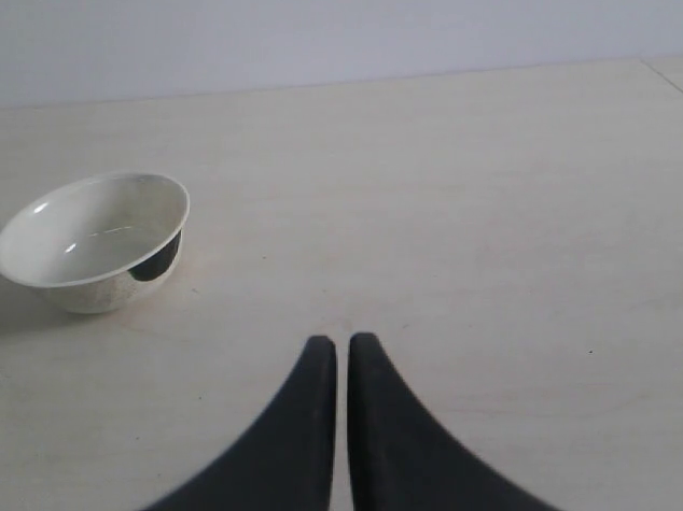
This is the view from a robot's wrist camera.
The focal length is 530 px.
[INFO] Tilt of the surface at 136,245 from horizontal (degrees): 12
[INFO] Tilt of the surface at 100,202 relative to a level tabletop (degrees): 77
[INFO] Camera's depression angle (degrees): 40
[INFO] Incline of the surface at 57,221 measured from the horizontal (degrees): 79
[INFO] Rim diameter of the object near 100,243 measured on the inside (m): 0.11
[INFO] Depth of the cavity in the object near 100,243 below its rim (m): 0.05
